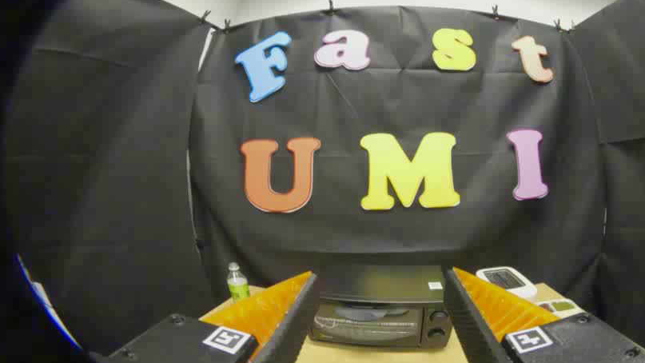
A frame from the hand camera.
Could you estimate how far the point at (584, 293) is from the camera?
A) 59.7 cm B) 131.2 cm C) 288.2 cm D) 27.2 cm
-> A) 59.7 cm
i need the depth for the point at (314, 249)
A) 89.7 cm B) 195.8 cm
-> A) 89.7 cm
What's the camera depth reading for the point at (392, 221)?
A) 86.1 cm B) 149.9 cm C) 260.8 cm D) 49.5 cm
-> A) 86.1 cm
Which one's further back, the point at (199, 283) or the point at (477, 196)?
A) the point at (477, 196) B) the point at (199, 283)
-> B) the point at (199, 283)
Tell me the distance from the viewpoint to the point at (366, 236).
A) 704.4 cm B) 87.0 cm C) 350.8 cm D) 174.7 cm
-> B) 87.0 cm
Camera-to-point at (331, 53) range?
A) 51.9 cm B) 99.0 cm
-> B) 99.0 cm
